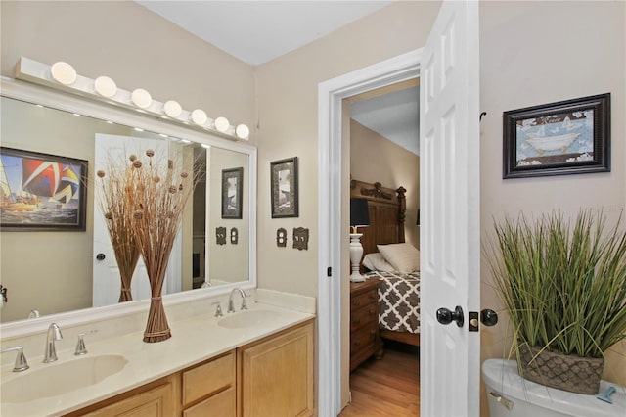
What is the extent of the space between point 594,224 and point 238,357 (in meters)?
1.61

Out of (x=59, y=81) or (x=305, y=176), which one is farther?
(x=305, y=176)

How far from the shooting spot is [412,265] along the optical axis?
356 cm

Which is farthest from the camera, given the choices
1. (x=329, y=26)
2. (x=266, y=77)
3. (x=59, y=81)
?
(x=266, y=77)

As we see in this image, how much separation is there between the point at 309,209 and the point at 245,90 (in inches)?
40.8

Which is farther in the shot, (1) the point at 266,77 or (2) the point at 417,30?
(1) the point at 266,77

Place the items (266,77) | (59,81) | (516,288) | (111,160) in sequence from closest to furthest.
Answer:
(516,288) → (59,81) → (111,160) → (266,77)

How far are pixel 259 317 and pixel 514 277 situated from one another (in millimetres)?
1515

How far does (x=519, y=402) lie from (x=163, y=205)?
1.70m

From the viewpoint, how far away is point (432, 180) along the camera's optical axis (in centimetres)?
138

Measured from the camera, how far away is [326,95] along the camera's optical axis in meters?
1.98

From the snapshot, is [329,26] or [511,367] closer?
[511,367]

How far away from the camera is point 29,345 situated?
1269mm

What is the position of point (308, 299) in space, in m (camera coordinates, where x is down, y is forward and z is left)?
(0.59, 2.02, 0.03)

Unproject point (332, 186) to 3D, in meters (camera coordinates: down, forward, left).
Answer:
(-0.14, 2.00, -0.12)

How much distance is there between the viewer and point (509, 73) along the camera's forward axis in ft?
4.36

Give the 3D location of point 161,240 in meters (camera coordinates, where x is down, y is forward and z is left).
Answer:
(0.16, 1.52, 0.75)

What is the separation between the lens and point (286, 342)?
1.79 metres

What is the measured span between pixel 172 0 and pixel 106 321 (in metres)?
1.71

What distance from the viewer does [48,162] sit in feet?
4.49

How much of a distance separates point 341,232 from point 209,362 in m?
1.14

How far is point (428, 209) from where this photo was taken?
1.45 metres

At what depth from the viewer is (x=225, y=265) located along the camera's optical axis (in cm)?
212
